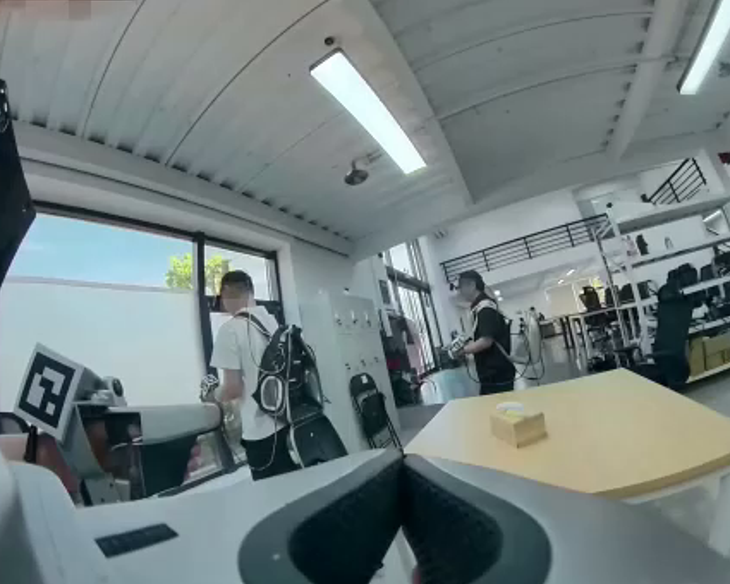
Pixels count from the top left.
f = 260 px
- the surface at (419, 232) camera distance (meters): 3.42
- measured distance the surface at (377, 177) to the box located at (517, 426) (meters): 2.55
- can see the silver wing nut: NO.
